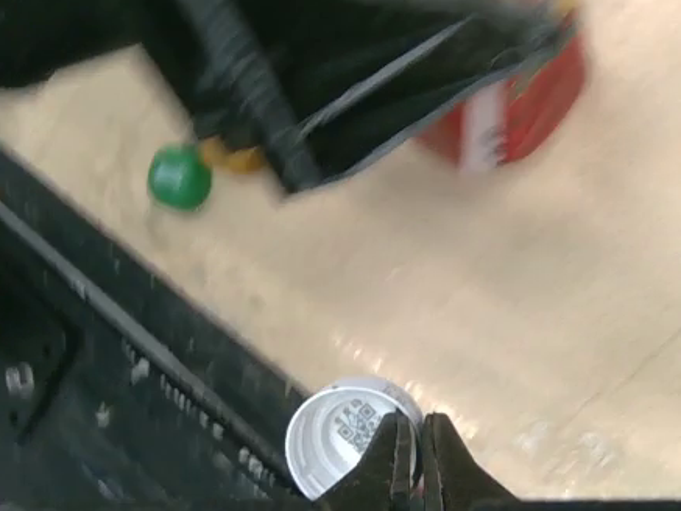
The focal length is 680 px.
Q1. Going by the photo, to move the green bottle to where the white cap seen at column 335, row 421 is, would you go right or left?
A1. right

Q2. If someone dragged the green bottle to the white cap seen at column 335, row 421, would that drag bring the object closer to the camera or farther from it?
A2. closer

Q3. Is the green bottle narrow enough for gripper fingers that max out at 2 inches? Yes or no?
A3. yes

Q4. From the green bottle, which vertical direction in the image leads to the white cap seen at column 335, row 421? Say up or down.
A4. down

